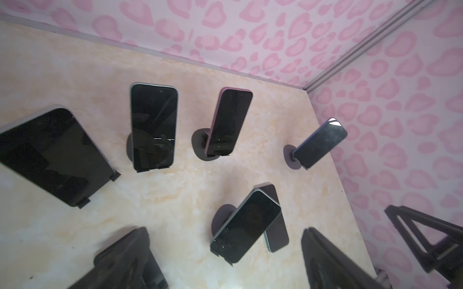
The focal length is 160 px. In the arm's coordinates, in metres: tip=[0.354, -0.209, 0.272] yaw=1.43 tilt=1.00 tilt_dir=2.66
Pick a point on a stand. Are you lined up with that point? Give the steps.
Stand: pixel (84, 203)
Spot straight below the gripper: (158, 231)
Error right in the picture ≈ -0.119 m
Error up in the picture ≈ 0.040 m
Picture right, in the arm's axes = (cos(yaw), sin(yaw)) = (cos(1.43), sin(1.43)) = (0.140, 0.990)
Picture up, in the arm's axes = (-sin(yaw), cos(yaw)) = (-0.990, 0.140)
Move = error right × picture right + error up × picture up = -0.119 × (0.140, 0.990) + 0.040 × (-0.990, 0.140) = (-0.056, -0.112) m
Target = tip + move = (0.354, -0.209) + (-0.056, -0.112) = (0.298, -0.321) m
Length of the move = √((-0.056)² + (-0.112)²) = 0.125 m
Lined up (within 0.02 m)? 0.125 ≥ 0.02, so no
